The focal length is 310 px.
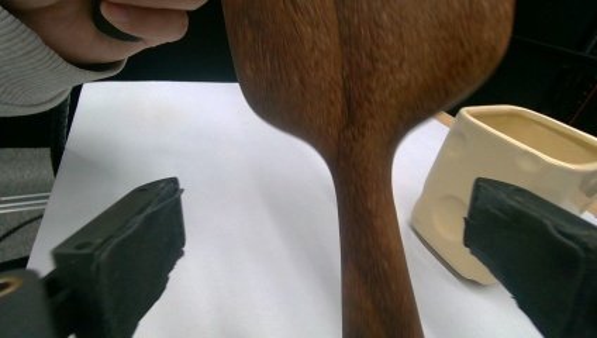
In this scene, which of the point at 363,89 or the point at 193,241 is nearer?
the point at 363,89

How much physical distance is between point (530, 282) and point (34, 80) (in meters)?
0.252

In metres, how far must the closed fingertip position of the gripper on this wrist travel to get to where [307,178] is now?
0.197

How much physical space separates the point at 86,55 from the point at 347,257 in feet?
0.611

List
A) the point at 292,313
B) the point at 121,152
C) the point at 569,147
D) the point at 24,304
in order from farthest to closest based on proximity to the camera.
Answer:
the point at 121,152, the point at 569,147, the point at 292,313, the point at 24,304

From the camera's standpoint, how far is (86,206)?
0.235m

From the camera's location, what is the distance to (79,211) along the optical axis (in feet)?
0.752

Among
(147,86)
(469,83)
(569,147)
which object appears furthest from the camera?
(147,86)

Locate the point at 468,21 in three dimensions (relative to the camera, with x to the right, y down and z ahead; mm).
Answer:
(47, -41, 84)

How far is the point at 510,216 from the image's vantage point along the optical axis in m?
0.076

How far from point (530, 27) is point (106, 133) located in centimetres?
157.8

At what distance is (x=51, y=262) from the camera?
0.191 meters

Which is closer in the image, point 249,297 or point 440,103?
point 440,103

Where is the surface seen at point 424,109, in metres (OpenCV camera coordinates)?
(0.038, -0.018, 0.092)

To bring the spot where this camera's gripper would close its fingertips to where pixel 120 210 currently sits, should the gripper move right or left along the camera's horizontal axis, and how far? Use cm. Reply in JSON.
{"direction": "left", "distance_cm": 5.0}

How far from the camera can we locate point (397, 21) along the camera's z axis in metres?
0.085

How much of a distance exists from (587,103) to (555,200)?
1878mm

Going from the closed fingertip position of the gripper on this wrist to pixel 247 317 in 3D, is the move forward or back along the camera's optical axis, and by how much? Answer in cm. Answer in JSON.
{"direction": "forward", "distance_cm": 7.0}

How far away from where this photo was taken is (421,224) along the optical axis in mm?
251

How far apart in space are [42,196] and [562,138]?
1417 mm

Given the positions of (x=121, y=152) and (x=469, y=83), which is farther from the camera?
(x=121, y=152)

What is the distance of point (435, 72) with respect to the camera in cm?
8.8

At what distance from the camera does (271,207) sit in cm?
26.5

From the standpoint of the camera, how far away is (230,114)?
0.398 meters

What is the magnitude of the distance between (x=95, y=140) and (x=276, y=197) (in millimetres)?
195

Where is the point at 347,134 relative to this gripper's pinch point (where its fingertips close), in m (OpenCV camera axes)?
(0.006, -0.017, -0.019)

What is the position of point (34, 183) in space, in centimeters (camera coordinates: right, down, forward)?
(-98.7, 5.6, 113.7)
